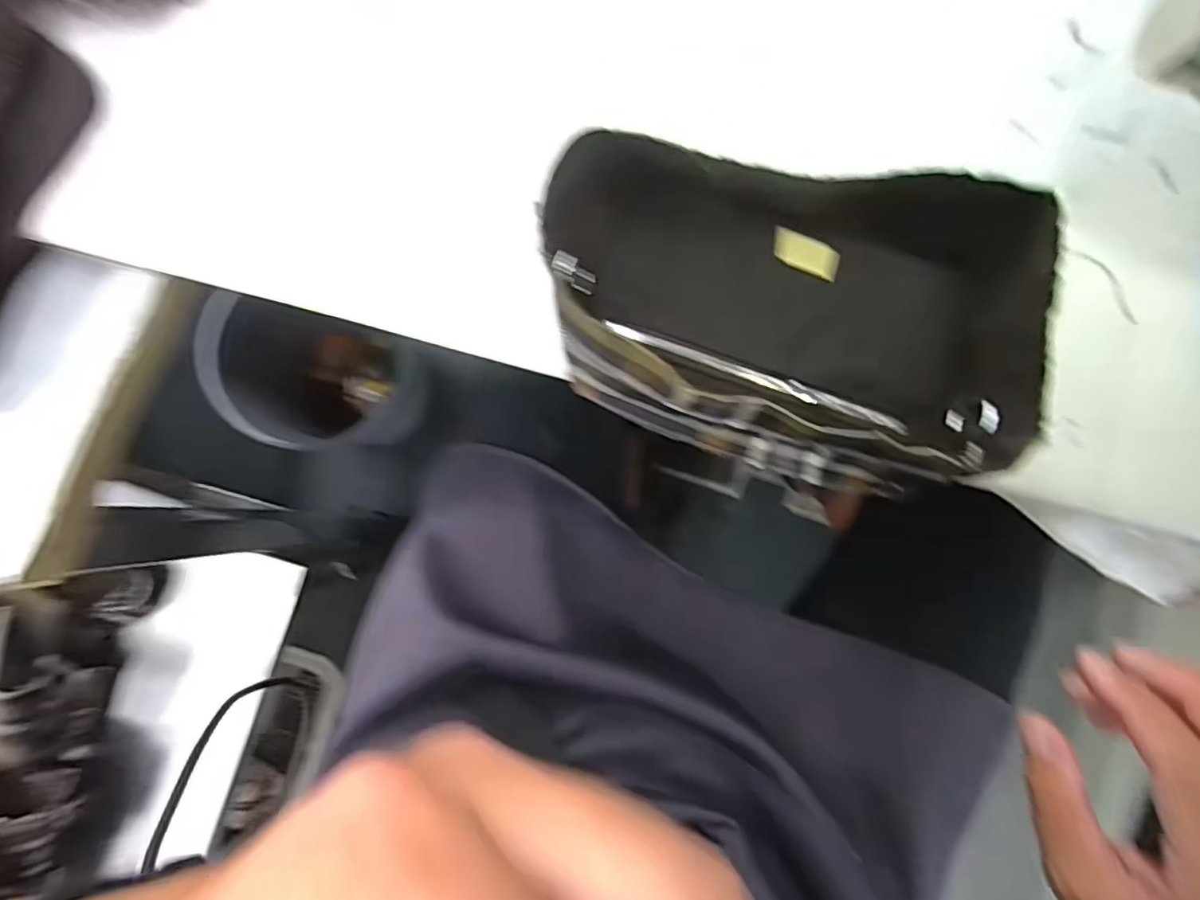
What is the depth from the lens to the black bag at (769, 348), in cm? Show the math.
Edges: (543, 253), (1060, 253)
True span parallel to the image plane ≈ 23.5 cm
Span in pixels = 1060 - 543 = 517 px
Focal length ≈ 600 px
Depth = focal length · true span / span in pixels = 600 · 23.5 / 517 = 27.3 cm
